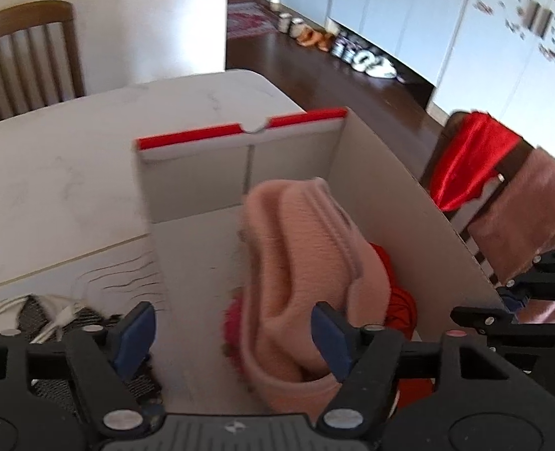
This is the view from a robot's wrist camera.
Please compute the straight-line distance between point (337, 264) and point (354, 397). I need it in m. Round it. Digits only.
0.12
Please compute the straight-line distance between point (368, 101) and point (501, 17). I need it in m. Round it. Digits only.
0.90
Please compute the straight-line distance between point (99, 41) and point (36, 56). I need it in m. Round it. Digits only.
0.22
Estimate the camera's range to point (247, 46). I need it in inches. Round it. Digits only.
89
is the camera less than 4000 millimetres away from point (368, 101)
Yes.
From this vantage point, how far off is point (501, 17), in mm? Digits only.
1306
